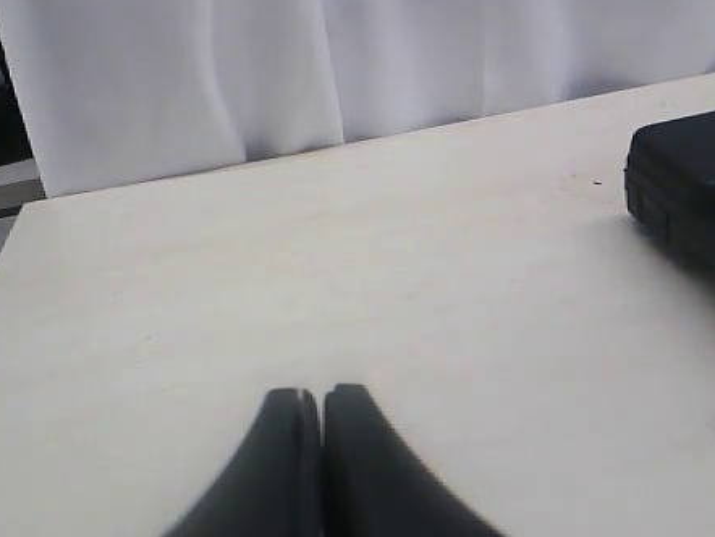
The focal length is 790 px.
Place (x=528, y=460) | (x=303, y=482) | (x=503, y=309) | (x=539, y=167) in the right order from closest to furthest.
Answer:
(x=303, y=482) < (x=528, y=460) < (x=503, y=309) < (x=539, y=167)

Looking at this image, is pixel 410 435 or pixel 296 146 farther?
pixel 296 146

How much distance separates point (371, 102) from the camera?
690 mm

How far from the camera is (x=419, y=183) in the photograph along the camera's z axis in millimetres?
614

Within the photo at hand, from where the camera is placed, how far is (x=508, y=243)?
52.4 cm

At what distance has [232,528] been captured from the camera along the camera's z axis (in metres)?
0.075

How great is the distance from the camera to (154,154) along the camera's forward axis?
0.685 metres

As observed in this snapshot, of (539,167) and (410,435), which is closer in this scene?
(410,435)

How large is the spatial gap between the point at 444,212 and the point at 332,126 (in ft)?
0.533

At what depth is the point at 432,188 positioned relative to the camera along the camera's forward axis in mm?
606

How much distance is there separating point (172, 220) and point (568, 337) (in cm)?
32.9

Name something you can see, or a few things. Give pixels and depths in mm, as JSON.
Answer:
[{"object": "flat matte black plastic case", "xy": [701, 194], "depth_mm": 439}]

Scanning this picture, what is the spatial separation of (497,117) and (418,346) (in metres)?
0.324

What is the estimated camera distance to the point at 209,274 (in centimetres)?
54.4

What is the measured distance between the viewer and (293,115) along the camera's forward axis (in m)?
0.679

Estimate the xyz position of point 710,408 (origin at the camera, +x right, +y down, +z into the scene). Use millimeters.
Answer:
(161, 64, 377)

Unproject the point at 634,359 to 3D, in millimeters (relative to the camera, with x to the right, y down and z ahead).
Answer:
(140, 46, 413)

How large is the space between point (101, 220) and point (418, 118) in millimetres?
287
